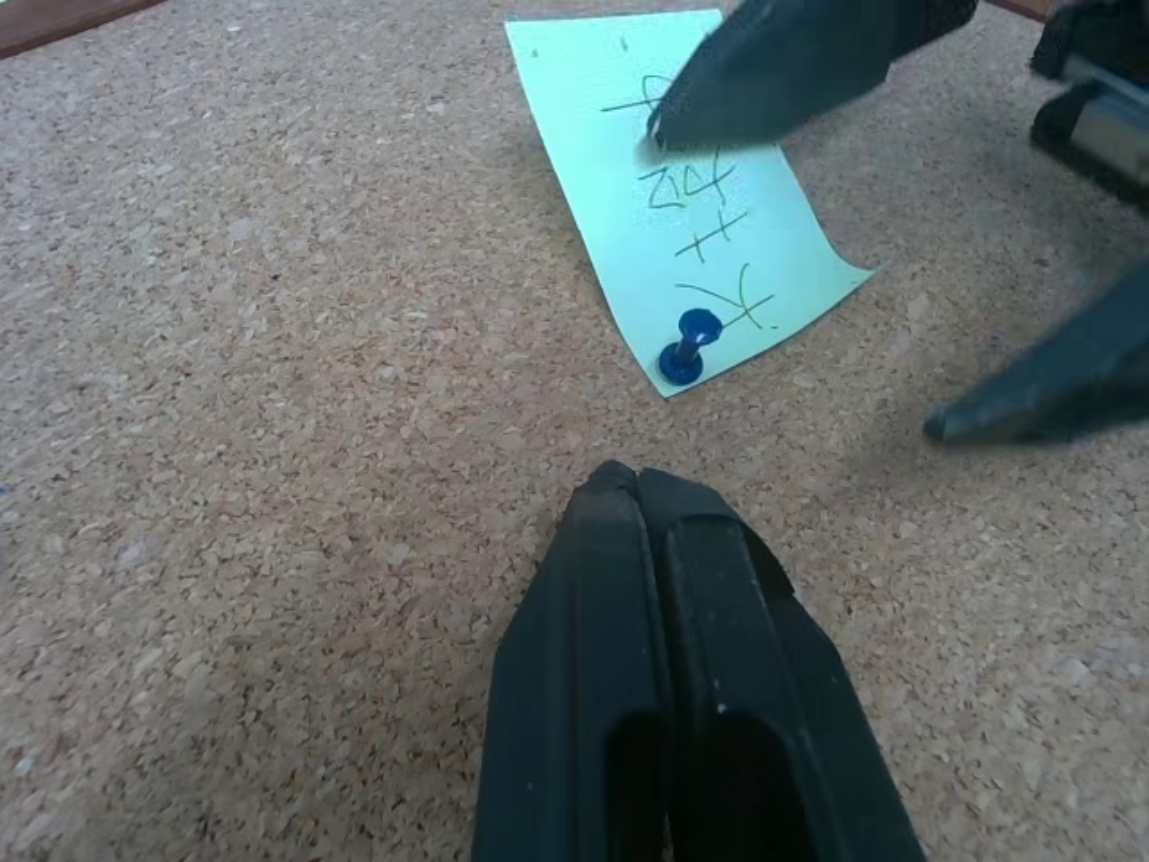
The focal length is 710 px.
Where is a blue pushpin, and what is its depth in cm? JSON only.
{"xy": [679, 363], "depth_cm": 11.9}
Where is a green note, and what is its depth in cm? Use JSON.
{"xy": [715, 232], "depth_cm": 13.8}
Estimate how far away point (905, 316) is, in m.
0.134
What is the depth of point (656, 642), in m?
0.064
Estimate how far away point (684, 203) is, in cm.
13.8
